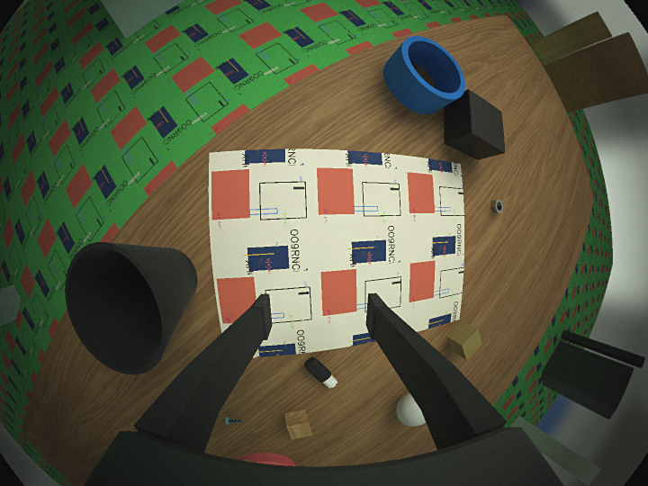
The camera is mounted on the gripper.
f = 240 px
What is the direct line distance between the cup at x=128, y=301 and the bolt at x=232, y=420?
approx 184 mm

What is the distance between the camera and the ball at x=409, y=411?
It's roughly 234 mm from the lens.

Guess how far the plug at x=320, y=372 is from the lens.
229 mm from the camera.

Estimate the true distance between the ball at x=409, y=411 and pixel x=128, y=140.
It comes to 1199 mm.

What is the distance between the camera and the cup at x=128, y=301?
That's 155 mm.

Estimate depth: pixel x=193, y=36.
Pixel x=193, y=36 sits about 699 mm away.

